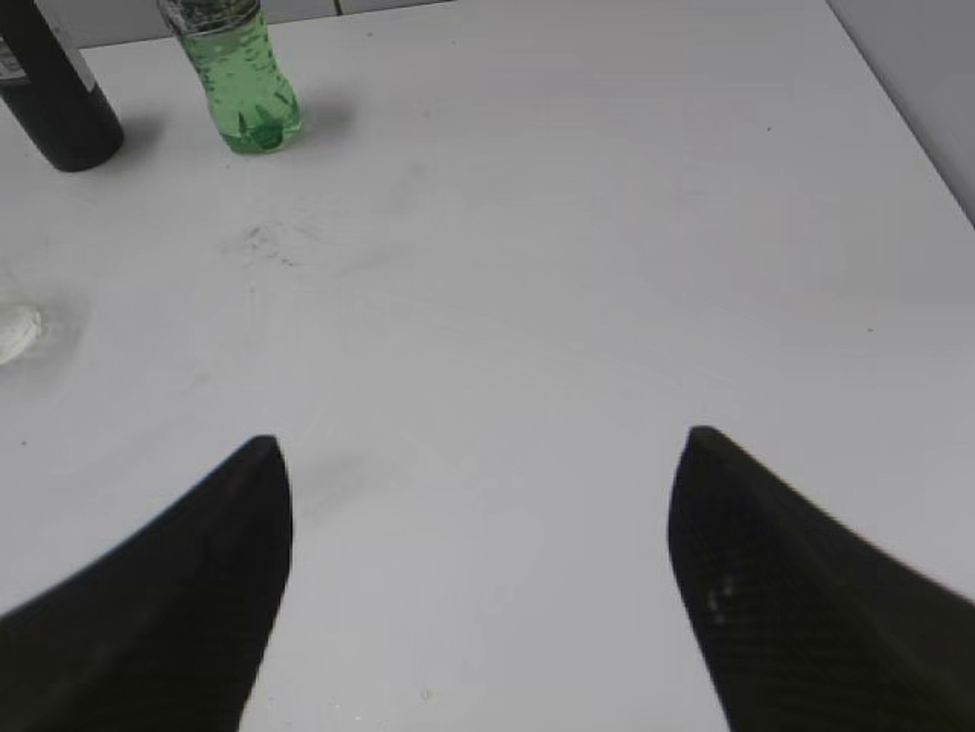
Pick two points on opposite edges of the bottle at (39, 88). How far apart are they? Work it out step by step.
Actual span ≈ 5.8 cm
Edges: (10, 107), (83, 60)
Apparent span = sqrt((83 - 10)^2 + (107 - 60)^2) = 87 px
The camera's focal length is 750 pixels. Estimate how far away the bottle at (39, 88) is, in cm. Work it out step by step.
Depth = focal length * actual span / apparent span = 750 * 5.8 / 87 = 50.0 cm
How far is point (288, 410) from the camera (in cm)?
40.3
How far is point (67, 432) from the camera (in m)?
0.41
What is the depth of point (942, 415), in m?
0.37
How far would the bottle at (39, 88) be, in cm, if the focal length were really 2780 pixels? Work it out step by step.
Depth = focal length * actual span / apparent span = 2780 * 5.8 / 87 = 185.3 cm
